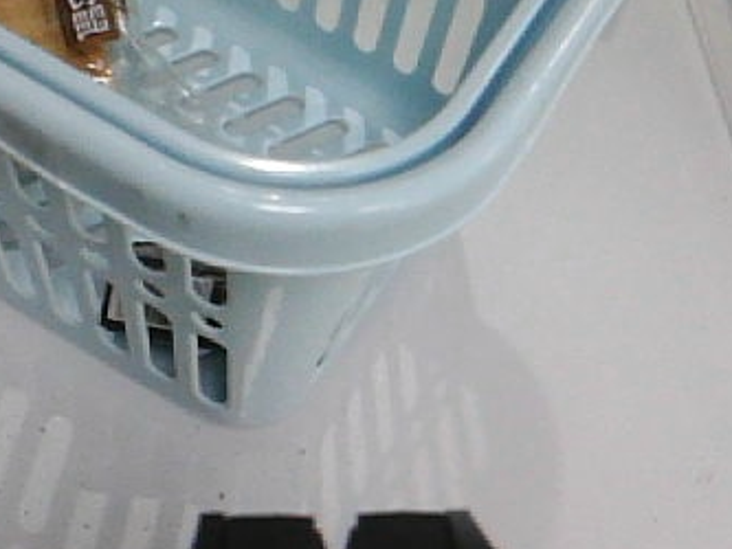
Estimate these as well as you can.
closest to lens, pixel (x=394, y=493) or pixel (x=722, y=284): pixel (x=394, y=493)
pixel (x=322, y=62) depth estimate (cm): 46.8
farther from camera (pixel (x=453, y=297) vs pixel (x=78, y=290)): pixel (x=453, y=297)
